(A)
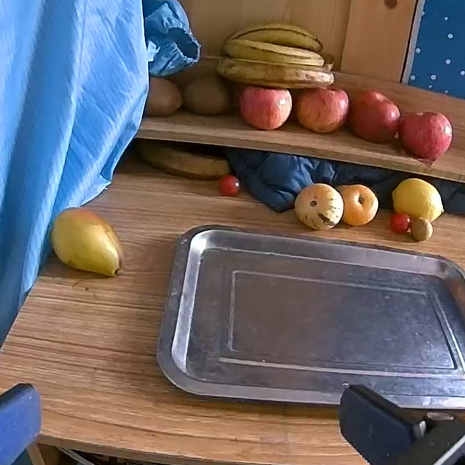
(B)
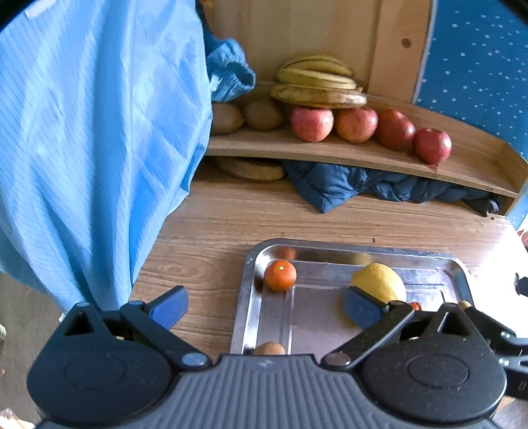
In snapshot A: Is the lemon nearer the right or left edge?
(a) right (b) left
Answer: a
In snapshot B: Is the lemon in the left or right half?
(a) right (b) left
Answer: a
